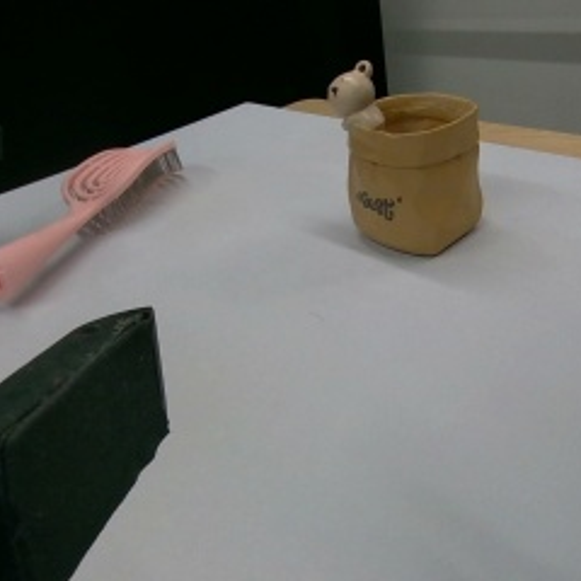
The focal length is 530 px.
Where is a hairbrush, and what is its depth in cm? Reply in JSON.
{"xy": [107, 182], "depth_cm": 42.3}
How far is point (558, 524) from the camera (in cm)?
17.1
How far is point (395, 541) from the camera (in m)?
0.17
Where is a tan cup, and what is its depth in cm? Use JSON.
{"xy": [412, 160], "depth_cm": 28.3}
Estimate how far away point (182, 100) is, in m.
1.26
